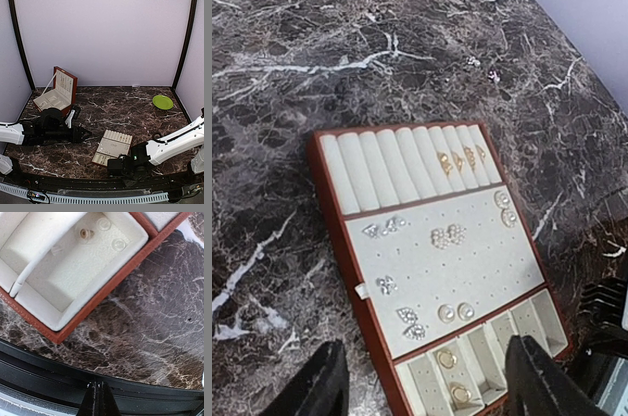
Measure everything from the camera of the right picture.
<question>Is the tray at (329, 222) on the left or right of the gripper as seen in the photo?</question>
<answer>Left</answer>
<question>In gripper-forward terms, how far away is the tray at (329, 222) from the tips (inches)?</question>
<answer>5.1 in</answer>
